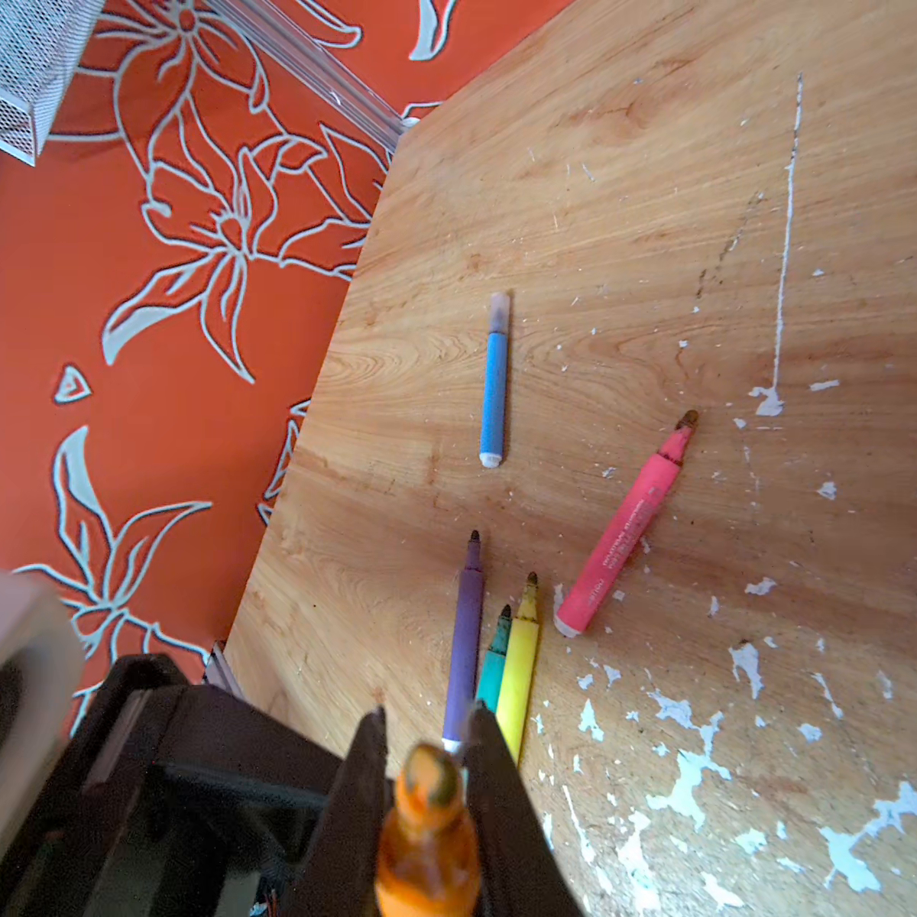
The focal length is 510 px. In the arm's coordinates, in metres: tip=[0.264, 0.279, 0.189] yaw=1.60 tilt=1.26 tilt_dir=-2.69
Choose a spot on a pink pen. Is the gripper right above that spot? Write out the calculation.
Pink pen: pixel (626, 533)
Spot straight below the gripper: (422, 737)
Offset right in the image ≈ -0.039 m (measured in the arm's xy plane; from this camera angle, the point appears right of the landing spot)
Offset up in the image ≈ 0.095 m
Image right, in the arm's axes = (cos(yaw), sin(yaw)) = (cos(1.60), sin(1.60)) = (-0.029, 1.000)
Image up, in the arm's axes = (-sin(yaw), cos(yaw)) = (-1.000, -0.029)
Move = offset right × image right + offset up × image up = -0.039 × (-0.029, 1.000) + 0.095 × (-1.000, -0.029) = (-0.094, -0.042) m
New position = tip + move = (0.264, 0.279) + (-0.094, -0.042) = (0.170, 0.237) m
Length of the move = √((-0.094)² + (-0.042)²) = 0.103 m
Lined up (within 0.02 m)? 0.103 ≥ 0.02, so no
